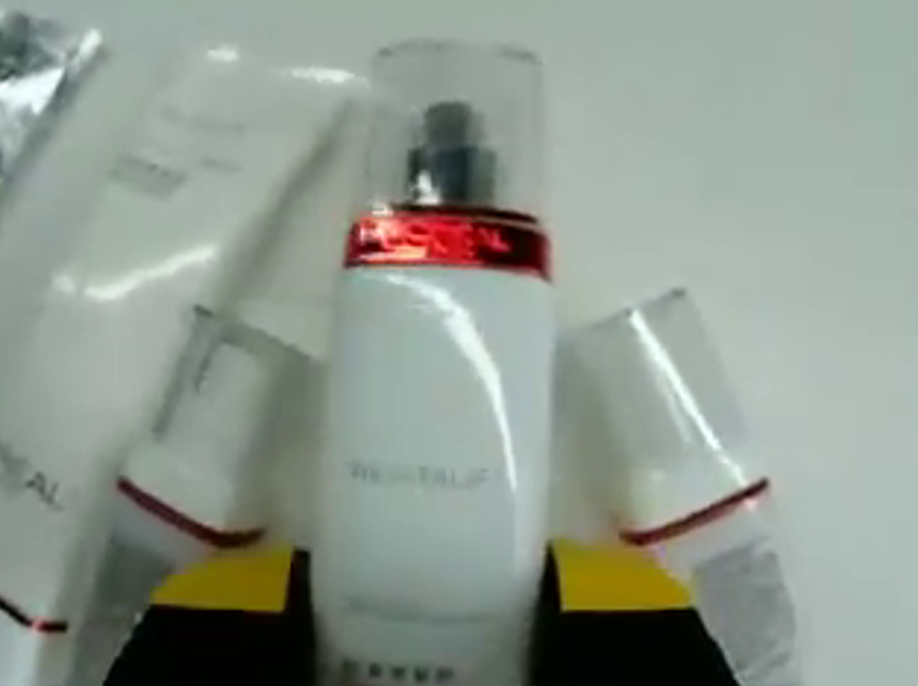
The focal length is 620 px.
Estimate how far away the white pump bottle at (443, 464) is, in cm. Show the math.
Real span ≈ 3.6 cm
Edges: (321, 456), (549, 472)
Span in pixels = √((549 − 321)² + (472 − 456)²) = 229 px
Distance = focal length × real span ÷ span in pixels = 620 × 3.6 ÷ 229 = 9.7 cm
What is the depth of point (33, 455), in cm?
11.5
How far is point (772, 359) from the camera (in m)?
0.129
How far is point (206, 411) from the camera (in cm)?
11.9
